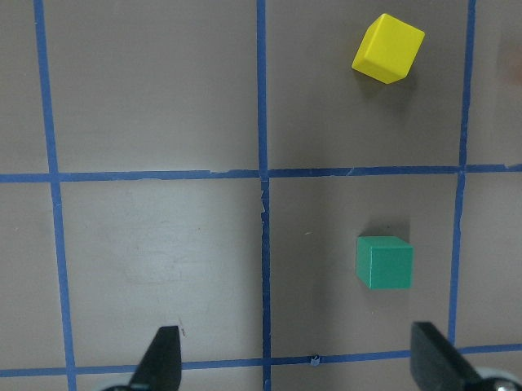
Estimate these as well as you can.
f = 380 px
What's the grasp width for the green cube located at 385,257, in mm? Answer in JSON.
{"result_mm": 64}
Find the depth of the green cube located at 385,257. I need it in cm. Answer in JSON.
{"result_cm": 41.8}
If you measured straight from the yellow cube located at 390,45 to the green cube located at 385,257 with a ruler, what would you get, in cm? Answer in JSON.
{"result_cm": 22.4}
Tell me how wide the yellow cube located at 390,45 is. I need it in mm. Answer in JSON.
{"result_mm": 60}
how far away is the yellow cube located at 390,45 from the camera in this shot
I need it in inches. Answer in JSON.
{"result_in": 15.2}
